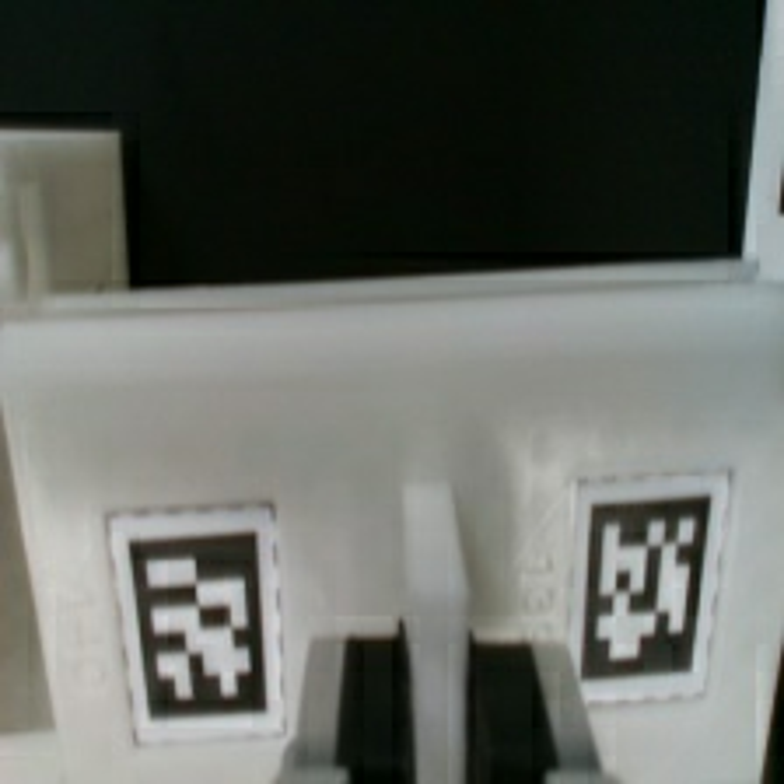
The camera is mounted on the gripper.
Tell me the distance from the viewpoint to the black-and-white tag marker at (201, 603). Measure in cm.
~11.7 cm.
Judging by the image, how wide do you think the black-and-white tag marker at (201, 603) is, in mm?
~32 mm.
